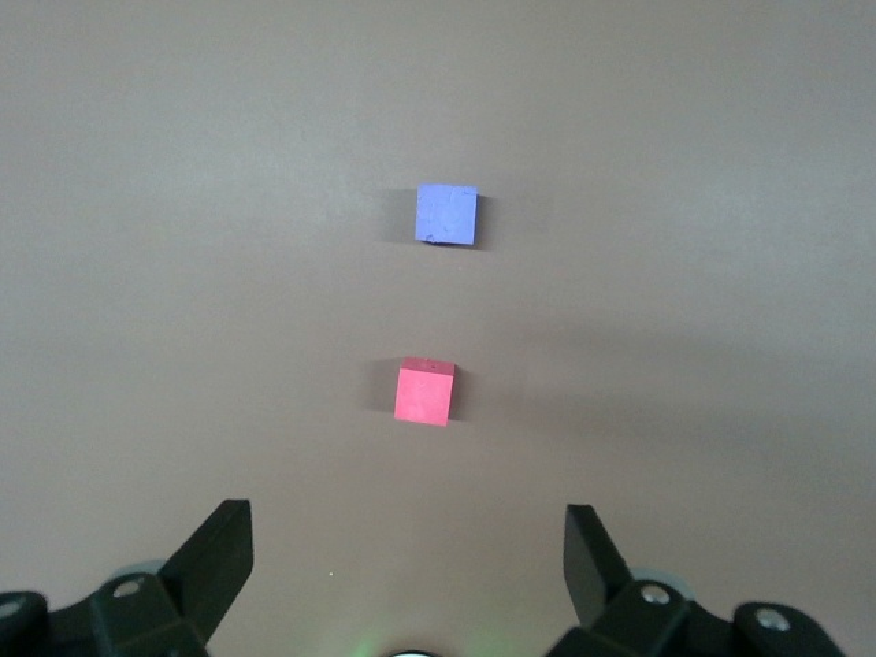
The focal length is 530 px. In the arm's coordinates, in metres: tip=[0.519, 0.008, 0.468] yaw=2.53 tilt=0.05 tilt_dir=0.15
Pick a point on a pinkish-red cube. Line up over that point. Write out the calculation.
Pinkish-red cube: at (424, 394)
Going straight down, the gripper lands at: (448, 337)
Offset right in the image ≈ -0.026 m
Offset up in the image ≈ -0.056 m
Image right, in the arm's axes = (cos(yaw), sin(yaw)) = (cos(2.53), sin(2.53)) = (-0.819, 0.574)
Image up, in the arm's axes = (-sin(yaw), cos(yaw)) = (-0.574, -0.819)
Move = offset right · image right + offset up · image up = -0.026 · (-0.819, 0.574) + (-0.056) · (-0.574, -0.819) = (0.053, 0.031) m
Goal = tip + move = (0.519, 0.008) + (0.053, 0.031) = (0.572, 0.039) m
Length of the move = √(0.053² + 0.031²) = 0.061 m
Lined up before moving (within 0.02 m)? 0.061 ≥ 0.02, so no
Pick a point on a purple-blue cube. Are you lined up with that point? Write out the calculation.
Purple-blue cube: at (448, 215)
Going straight down, the gripper lands at: (448, 337)
Offset right in the image ≈ 0.004 m
Offset up in the image ≈ 0.137 m
Image right, in the arm's axes = (cos(yaw), sin(yaw)) = (cos(2.53), sin(2.53)) = (-0.819, 0.574)
Image up, in the arm's axes = (-sin(yaw), cos(yaw)) = (-0.574, -0.819)
Move = offset right · image right + offset up · image up = 0.004 · (-0.819, 0.574) + 0.137 · (-0.574, -0.819) = (-0.082, -0.110) m
Goal = tip + move = (0.519, 0.008) + (-0.082, -0.110) = (0.437, -0.102) m
Length of the move = √((-0.082)² + (-0.110)²) = 0.137 m
Lined up (within 0.02 m)? 0.137 ≥ 0.02, so no
